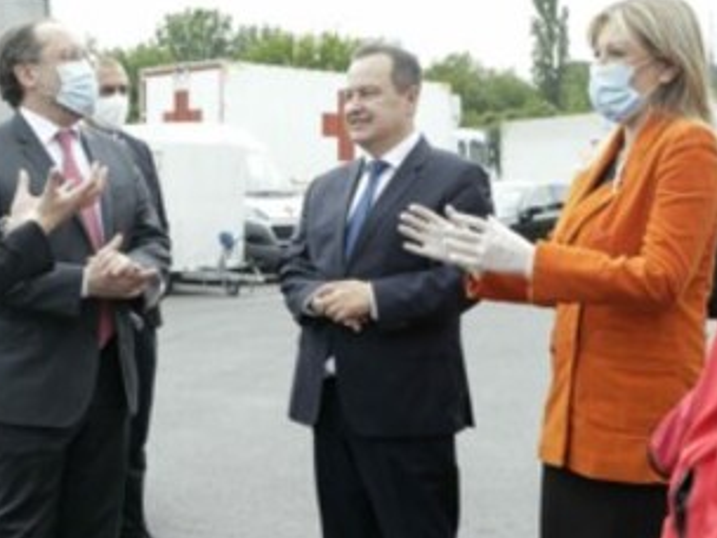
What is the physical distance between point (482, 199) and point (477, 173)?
0.09m

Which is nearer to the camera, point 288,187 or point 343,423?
point 343,423

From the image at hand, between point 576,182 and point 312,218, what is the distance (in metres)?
0.89

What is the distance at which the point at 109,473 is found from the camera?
3.53m

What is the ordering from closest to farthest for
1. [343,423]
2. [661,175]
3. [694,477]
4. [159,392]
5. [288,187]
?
[694,477], [661,175], [343,423], [159,392], [288,187]

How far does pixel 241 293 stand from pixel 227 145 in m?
2.19

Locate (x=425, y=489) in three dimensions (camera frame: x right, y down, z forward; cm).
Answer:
(19, 63, 336)

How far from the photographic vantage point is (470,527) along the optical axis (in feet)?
17.8

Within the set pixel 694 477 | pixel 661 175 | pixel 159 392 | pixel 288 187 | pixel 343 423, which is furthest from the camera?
pixel 288 187

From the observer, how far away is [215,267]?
602 inches

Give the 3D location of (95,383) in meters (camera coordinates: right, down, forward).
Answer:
(-0.79, 0.34, 3.41)

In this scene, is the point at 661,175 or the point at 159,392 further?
the point at 159,392

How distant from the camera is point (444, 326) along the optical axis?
3396mm

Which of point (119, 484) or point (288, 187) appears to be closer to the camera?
point (119, 484)

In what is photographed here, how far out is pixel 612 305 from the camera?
2.90m

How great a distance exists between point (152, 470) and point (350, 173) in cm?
326

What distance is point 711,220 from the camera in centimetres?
283

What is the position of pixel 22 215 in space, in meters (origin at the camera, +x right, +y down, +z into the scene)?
(-0.83, -0.13, 2.81)

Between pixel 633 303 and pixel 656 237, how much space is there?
0.17m

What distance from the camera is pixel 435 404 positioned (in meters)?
3.34

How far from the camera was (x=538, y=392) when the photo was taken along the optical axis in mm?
8867

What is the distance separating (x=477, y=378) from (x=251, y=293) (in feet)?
22.0

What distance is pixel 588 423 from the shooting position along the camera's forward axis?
9.62ft
